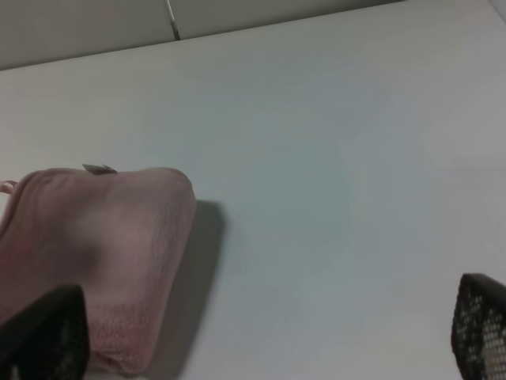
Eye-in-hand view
left or right for the towel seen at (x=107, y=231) Answer: left
What depth would a depth sensor at the camera report for the towel? Measure in cm. Answer: 38.9 cm
